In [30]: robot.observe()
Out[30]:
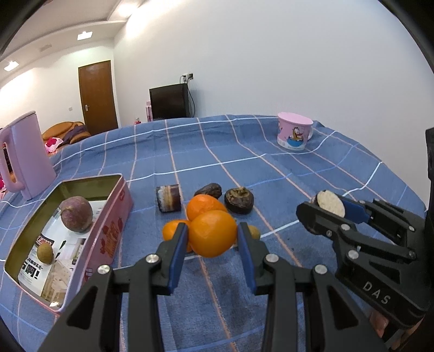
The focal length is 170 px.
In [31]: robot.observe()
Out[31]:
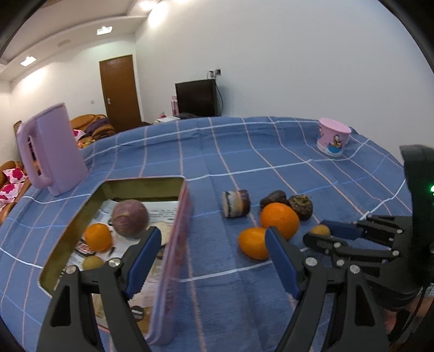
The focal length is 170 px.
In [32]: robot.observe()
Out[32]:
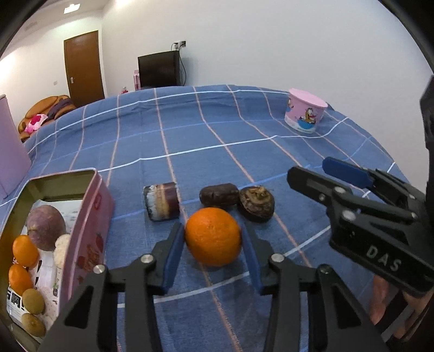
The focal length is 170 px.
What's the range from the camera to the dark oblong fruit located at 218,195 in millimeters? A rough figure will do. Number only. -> 146
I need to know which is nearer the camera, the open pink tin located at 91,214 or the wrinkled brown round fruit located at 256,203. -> open pink tin
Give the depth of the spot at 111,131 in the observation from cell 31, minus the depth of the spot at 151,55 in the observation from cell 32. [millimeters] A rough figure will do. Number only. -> 1355
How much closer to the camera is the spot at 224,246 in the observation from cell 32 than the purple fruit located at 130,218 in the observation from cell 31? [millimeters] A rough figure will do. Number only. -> 63
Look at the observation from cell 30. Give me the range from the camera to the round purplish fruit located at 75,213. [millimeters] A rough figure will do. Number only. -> 152
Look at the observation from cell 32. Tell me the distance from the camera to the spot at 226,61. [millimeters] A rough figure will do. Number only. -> 1017
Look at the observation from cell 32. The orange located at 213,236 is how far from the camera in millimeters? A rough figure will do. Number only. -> 104
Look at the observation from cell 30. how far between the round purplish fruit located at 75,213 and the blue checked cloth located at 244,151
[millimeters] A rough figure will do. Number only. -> 347
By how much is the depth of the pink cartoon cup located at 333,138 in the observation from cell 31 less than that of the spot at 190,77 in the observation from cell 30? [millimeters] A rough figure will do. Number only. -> 1121
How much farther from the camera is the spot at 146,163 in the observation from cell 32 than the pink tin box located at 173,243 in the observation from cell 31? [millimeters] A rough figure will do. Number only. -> 76
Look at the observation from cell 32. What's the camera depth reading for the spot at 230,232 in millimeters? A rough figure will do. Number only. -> 108
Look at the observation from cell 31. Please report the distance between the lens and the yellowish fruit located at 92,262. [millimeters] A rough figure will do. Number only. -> 132
